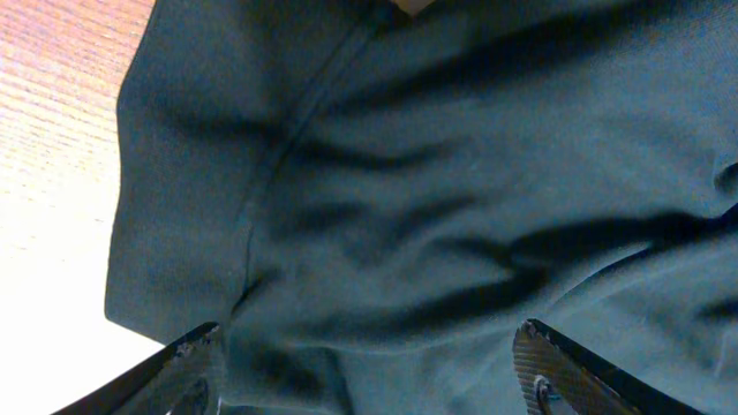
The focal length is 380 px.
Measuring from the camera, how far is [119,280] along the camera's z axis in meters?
0.177

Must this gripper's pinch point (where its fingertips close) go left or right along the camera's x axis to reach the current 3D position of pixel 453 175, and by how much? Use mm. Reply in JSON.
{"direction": "right", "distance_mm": 41}

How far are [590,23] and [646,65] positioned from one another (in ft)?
0.111

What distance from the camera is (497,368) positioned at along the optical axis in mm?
226

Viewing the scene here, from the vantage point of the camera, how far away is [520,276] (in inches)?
8.05

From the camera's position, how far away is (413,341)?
206mm

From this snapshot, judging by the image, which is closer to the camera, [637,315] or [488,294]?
[488,294]

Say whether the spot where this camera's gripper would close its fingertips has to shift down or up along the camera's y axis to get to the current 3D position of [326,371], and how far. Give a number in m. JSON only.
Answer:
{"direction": "down", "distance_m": 0.060}

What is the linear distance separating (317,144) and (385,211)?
0.151 ft

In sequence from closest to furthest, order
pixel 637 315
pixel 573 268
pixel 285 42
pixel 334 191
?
pixel 285 42
pixel 334 191
pixel 573 268
pixel 637 315

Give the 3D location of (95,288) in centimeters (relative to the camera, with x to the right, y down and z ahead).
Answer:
(-13.3, 3.9, 17.8)

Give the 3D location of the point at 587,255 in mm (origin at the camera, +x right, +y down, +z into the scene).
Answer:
(118, 26, 205)

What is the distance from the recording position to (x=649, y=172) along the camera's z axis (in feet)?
0.635

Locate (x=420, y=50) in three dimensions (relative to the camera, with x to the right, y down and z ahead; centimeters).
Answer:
(2.1, -6.8, 16.0)

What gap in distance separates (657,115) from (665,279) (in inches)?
4.02

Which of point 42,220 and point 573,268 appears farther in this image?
point 573,268

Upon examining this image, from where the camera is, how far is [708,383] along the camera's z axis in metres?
0.248

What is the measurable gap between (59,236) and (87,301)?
0.035 meters

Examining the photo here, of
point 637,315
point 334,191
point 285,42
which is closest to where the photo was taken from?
point 285,42

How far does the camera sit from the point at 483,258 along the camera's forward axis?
201 mm

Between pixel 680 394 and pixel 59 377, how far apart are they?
1.234 feet

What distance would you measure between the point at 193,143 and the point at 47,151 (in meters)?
0.059

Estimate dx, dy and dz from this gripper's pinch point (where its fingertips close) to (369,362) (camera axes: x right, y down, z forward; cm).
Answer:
(0.0, 5.5, 12.0)

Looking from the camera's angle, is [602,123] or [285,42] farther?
[602,123]

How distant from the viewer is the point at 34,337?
0.182 m

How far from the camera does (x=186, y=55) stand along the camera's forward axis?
0.488 ft

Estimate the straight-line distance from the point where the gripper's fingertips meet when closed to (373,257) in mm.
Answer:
95
